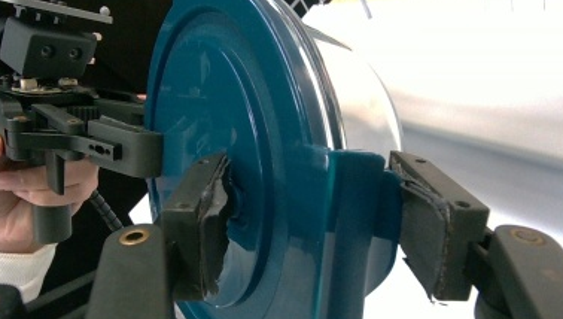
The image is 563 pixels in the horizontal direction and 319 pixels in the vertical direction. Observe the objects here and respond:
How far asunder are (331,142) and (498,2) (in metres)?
0.381

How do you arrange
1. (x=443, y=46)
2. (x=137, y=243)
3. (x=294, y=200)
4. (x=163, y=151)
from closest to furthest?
1. (x=137, y=243)
2. (x=294, y=200)
3. (x=163, y=151)
4. (x=443, y=46)

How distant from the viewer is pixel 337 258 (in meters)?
0.078

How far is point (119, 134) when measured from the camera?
17.1 cm

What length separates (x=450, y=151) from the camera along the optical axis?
29.2 centimetres

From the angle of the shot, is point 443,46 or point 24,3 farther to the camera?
point 443,46

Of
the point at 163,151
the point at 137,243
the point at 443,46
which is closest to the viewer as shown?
the point at 137,243

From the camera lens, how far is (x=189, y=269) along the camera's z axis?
7.1cm

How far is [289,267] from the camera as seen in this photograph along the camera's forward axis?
8.8cm

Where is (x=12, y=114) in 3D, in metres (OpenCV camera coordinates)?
(-0.139, -0.024, 0.166)

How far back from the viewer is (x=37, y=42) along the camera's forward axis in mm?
194

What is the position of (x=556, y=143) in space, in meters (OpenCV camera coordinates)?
(0.200, -0.011, 0.234)

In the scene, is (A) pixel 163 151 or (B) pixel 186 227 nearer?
(B) pixel 186 227

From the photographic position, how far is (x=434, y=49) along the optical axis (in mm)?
356

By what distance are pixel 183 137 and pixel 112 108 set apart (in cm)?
9.1

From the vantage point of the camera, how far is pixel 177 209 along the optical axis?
2.71 inches

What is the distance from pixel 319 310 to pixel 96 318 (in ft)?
0.168

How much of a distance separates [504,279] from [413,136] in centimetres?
27.9

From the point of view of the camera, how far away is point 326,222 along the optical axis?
0.076 m

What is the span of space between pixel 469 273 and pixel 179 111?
147 millimetres

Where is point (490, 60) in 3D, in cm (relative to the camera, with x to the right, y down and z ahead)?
(20.0, -9.5, 30.7)

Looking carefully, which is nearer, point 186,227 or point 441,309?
point 186,227

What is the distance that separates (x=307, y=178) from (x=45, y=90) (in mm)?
199
